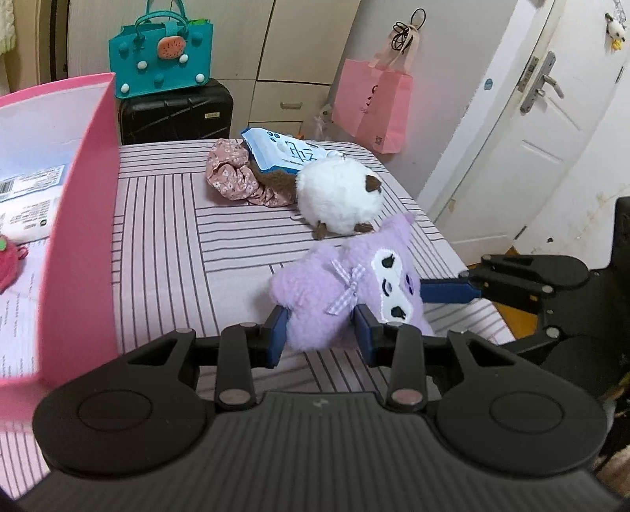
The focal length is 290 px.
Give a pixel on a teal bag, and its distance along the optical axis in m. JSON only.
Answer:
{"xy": [162, 59], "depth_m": 0.610}

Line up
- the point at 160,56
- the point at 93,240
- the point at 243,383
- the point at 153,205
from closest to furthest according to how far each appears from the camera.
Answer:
the point at 243,383, the point at 93,240, the point at 153,205, the point at 160,56

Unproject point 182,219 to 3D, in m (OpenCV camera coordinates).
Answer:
(-0.127, -0.023, 0.254)

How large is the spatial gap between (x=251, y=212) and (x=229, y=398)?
0.792 ft

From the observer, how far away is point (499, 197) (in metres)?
0.98

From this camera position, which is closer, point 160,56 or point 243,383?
point 243,383

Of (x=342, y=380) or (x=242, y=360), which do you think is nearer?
(x=242, y=360)

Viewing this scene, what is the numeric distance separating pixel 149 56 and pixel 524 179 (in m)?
1.35

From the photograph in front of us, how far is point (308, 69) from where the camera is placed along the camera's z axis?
1037 millimetres

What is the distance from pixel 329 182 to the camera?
0.849 feet

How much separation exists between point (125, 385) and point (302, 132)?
1.30 meters

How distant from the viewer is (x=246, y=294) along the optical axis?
22.3cm

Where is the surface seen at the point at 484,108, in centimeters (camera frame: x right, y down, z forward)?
(44.9, -36.8, 64.8)

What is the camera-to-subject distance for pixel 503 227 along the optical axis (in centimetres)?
120.8

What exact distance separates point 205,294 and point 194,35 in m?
0.77

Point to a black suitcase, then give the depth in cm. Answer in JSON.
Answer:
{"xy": [175, 110], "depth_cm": 70.8}

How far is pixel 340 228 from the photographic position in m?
0.27

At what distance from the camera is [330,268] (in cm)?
15.9

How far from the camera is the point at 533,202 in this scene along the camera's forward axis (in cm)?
113.7
